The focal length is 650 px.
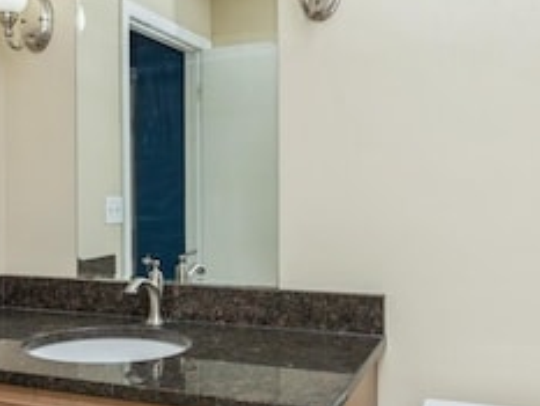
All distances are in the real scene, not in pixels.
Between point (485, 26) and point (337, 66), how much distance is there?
1.28ft

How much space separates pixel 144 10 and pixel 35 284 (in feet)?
3.14

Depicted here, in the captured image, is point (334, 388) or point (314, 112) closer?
point (334, 388)

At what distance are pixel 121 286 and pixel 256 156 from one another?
1.95 feet

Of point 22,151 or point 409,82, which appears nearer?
point 409,82

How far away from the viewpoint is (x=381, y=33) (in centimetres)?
171

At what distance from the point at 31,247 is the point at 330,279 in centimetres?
103

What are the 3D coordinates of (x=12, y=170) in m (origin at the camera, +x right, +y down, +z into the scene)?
(-0.87, -0.11, 2.19)

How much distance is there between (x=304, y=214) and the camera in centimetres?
180

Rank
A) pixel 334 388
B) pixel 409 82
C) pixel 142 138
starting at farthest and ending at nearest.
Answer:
pixel 142 138 > pixel 409 82 > pixel 334 388

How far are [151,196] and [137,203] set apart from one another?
0.18ft

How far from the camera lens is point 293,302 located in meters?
1.80

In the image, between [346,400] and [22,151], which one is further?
[22,151]

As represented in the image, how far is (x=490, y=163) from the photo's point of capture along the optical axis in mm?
1615

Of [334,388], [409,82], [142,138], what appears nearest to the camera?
[334,388]

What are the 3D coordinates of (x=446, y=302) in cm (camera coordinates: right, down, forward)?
(45, 25, 166)

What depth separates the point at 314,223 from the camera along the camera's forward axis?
179cm

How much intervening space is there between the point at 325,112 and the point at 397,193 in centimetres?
30

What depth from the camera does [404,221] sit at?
170 centimetres

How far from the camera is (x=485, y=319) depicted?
1.62 meters

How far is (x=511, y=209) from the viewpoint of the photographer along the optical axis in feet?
5.24

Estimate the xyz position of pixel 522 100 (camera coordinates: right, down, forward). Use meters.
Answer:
(0.62, -0.25, 1.58)

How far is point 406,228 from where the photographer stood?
170 centimetres
